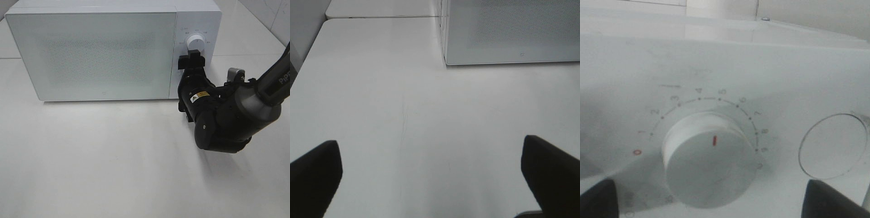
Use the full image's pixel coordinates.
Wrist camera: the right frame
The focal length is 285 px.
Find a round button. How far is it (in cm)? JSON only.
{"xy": [834, 146], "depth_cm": 13.7}
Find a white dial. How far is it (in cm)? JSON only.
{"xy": [707, 166], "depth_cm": 10.8}
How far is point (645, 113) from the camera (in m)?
0.112
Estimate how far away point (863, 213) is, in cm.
9.3
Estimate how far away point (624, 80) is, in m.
0.106
